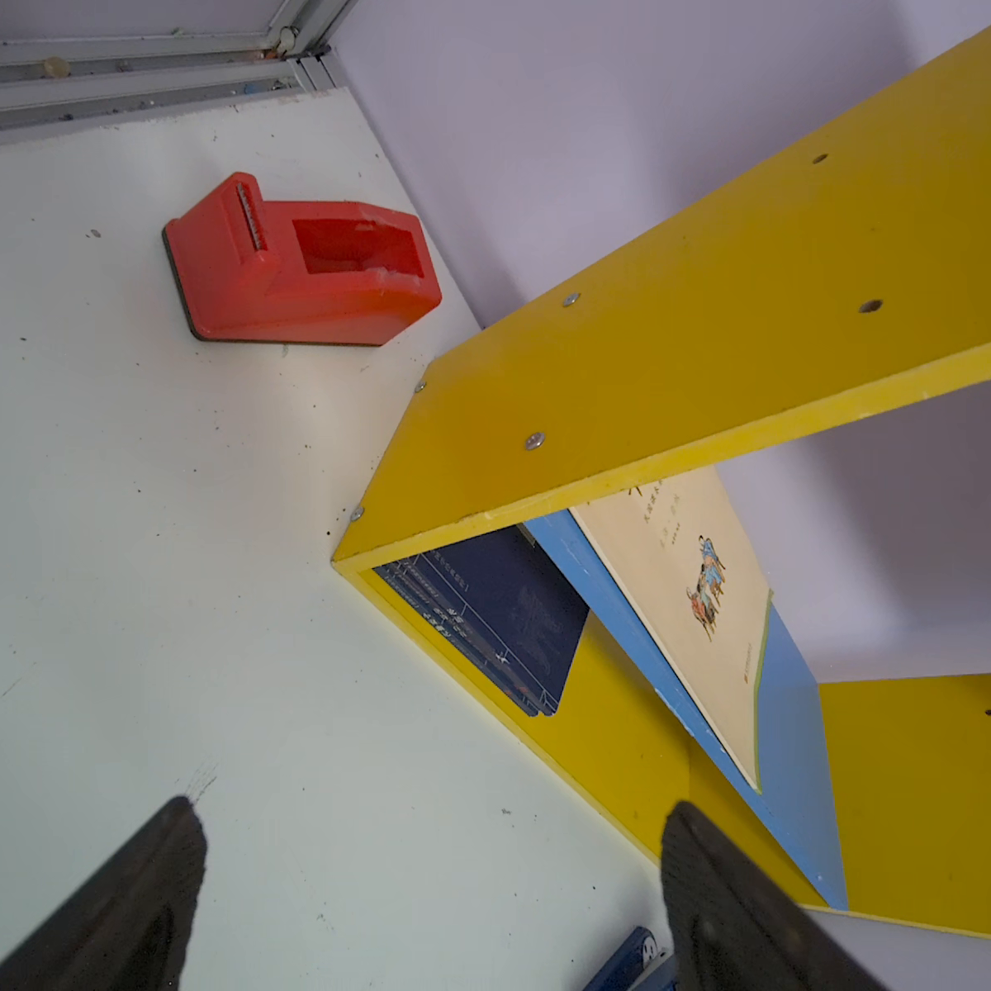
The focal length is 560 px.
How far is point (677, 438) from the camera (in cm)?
20.5
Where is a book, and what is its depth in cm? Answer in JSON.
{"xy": [490, 593], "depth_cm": 38.9}
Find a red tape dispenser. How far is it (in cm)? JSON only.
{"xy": [286, 273], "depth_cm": 30.2}
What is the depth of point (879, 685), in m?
0.567
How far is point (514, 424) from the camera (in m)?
0.297
